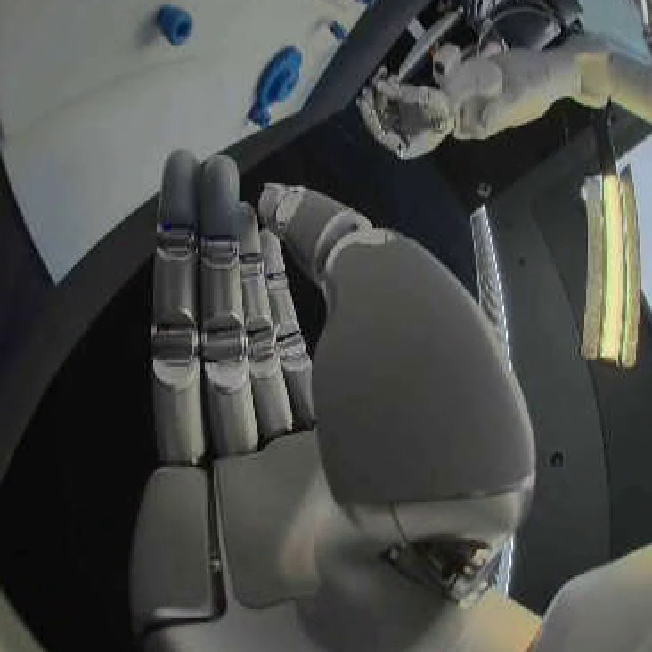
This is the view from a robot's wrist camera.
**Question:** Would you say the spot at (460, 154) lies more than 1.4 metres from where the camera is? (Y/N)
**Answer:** Y.

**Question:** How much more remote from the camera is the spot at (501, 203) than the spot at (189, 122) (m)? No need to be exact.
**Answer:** 2.2 metres.

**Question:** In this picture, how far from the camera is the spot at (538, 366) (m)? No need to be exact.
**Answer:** 1.3 metres.

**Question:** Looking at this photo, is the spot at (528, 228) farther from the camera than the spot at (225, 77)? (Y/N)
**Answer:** Y.

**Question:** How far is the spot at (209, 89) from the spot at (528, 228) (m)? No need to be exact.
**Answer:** 2.8 metres.

